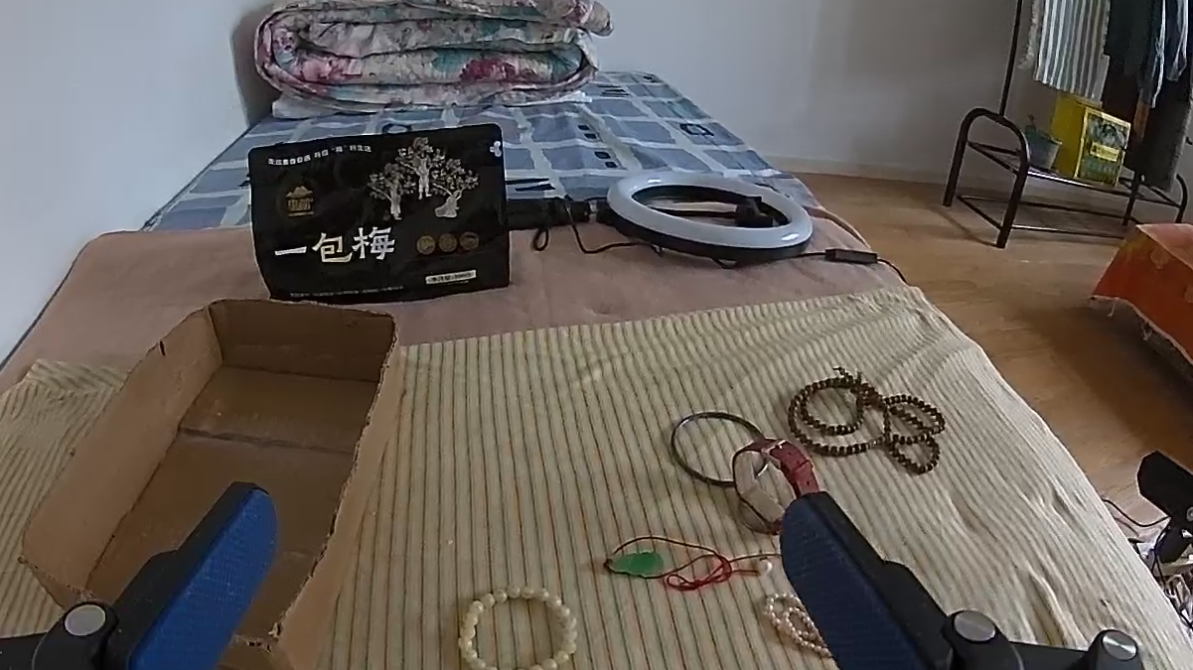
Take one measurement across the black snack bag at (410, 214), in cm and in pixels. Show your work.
Actual span ≈ 23.5 cm
Endpoints: (252, 230), (505, 205)
Span in the image = √((505 - 252)² + (230 - 205)²) = 254 px
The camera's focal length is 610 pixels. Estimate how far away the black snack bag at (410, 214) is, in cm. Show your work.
Distance = focal length · actual span / span in the image = 610 · 23.5 / 254 = 56.4 cm
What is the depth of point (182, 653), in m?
0.070
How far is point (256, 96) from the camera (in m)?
1.244
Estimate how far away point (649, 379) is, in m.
0.461
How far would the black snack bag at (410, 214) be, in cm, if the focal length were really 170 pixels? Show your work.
Distance = focal length · actual span / span in the image = 170 · 23.5 / 254 = 15.7 cm
